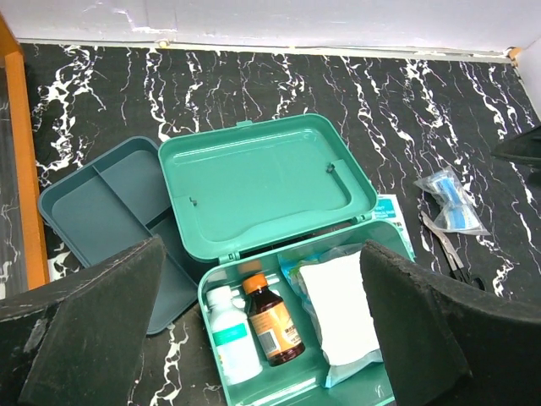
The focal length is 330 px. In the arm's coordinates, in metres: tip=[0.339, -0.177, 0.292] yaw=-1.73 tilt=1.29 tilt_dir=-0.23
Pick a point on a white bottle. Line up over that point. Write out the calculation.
White bottle: pixel (232, 334)
Where the gripper would land: (217, 308)
Offset right in the picture ≈ 0.017 m
Offset up in the picture ≈ -0.028 m
Picture right, in the arm's axes = (cos(yaw), sin(yaw)) = (cos(-1.73), sin(-1.73)) = (-0.159, -0.987)
Picture up, in the arm's axes = (-sin(yaw), cos(yaw)) = (0.987, -0.159)
Move = offset right × picture right + offset up × picture up = 0.017 × (-0.159, -0.987) + (-0.028) × (0.987, -0.159) = (-0.030, -0.012) m
Target = tip + move = (0.339, -0.177) + (-0.030, -0.012) = (0.309, -0.189) m
Length of the move = √((-0.030)² + (-0.012)²) = 0.032 m
Already lined up (within 0.02 m)? 0.032 ≥ 0.02, so no
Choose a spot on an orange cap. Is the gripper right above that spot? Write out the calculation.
Orange cap: pixel (254, 282)
Where the gripper would land: (217, 308)
Offset right in the picture ≈ 0.042 m
Offset up in the picture ≈ 0.029 m
Picture right, in the arm's axes = (cos(yaw), sin(yaw)) = (cos(-1.73), sin(-1.73)) = (-0.159, -0.987)
Picture up, in the arm's axes = (-sin(yaw), cos(yaw)) = (0.987, -0.159)
Move = offset right × picture right + offset up × picture up = 0.042 × (-0.159, -0.987) + 0.029 × (0.987, -0.159) = (0.022, -0.046) m
Target = tip + move = (0.339, -0.177) + (0.022, -0.046) = (0.361, -0.223) m
Length of the move = √(0.022² + (-0.046)²) = 0.051 m
Lined up (within 0.02 m)? 0.051 ≥ 0.02, so no
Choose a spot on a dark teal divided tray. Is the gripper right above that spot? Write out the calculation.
Dark teal divided tray: pixel (112, 203)
Where the gripper would land: (217, 308)
Offset right in the picture ≈ -0.138 m
Offset up in the picture ≈ 0.126 m
Picture right, in the arm's axes = (cos(yaw), sin(yaw)) = (cos(-1.73), sin(-1.73)) = (-0.159, -0.987)
Picture up, in the arm's axes = (-sin(yaw), cos(yaw)) = (0.987, -0.159)
Move = offset right × picture right + offset up × picture up = -0.138 × (-0.159, -0.987) + 0.126 × (0.987, -0.159) = (0.146, 0.116) m
Target = tip + move = (0.339, -0.177) + (0.146, 0.116) = (0.485, -0.061) m
Length of the move = √(0.146² + 0.116²) = 0.186 m
Lined up (within 0.02 m)? 0.186 ≥ 0.02, so no
